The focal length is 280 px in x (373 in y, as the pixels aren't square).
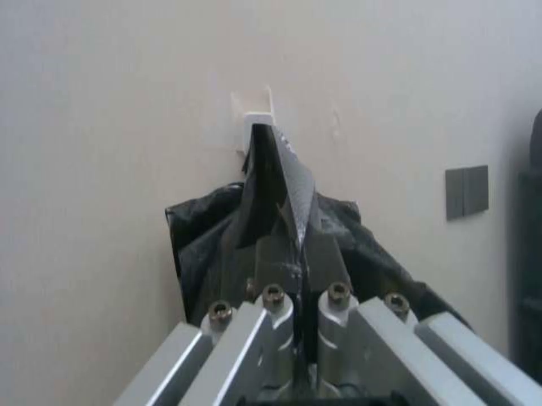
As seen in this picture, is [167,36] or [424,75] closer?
[167,36]

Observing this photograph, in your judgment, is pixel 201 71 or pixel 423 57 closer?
pixel 201 71

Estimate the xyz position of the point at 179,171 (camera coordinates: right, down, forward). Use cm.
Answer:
(-11.2, -3.2, 33.8)

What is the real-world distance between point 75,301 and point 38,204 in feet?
0.277

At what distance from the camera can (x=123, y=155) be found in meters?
0.308

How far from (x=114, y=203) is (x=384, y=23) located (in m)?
0.489

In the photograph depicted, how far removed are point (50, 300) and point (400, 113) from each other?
1.870ft

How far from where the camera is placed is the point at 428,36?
0.546m

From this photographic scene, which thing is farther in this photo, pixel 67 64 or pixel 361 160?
pixel 361 160

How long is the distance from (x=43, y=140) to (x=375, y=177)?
0.472 m

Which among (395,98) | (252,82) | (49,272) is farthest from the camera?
(395,98)

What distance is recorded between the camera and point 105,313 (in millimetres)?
308

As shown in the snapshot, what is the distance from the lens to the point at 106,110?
0.301 meters

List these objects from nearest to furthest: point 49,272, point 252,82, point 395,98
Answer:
point 49,272, point 252,82, point 395,98

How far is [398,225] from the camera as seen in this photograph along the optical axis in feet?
1.696

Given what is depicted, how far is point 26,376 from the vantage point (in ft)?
0.910

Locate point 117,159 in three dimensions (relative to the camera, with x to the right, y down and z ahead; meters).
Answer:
(-0.171, -0.039, 0.305)

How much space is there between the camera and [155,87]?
0.323 metres

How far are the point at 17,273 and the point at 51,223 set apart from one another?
0.151 feet

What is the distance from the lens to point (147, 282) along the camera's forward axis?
1.076ft

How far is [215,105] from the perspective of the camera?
1.170 ft

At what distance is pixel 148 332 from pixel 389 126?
46.6 cm

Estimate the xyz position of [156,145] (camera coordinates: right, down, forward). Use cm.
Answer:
(-13.5, -5.4, 32.4)
